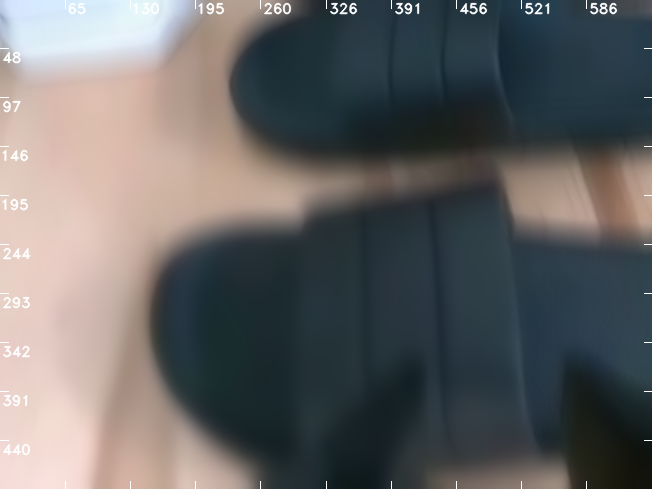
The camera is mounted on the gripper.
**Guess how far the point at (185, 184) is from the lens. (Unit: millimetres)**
Depth: 307mm.

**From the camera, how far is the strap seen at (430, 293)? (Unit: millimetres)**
Close to 196mm.

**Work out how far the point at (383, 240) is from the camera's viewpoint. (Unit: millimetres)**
Roughly 212mm.

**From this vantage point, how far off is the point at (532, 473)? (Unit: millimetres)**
It's 222mm away.

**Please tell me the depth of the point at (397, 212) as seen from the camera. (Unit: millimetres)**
Around 217mm.

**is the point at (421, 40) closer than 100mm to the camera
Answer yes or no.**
no

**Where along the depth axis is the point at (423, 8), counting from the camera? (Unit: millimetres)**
Roughly 269mm.

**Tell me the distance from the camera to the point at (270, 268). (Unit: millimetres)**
Roughly 237mm from the viewpoint.

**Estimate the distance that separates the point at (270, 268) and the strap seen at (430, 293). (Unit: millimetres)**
My estimate is 66mm.

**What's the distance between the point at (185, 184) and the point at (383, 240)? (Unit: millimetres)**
Straight line: 127mm.

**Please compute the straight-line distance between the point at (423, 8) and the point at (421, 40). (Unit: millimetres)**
My estimate is 18mm.

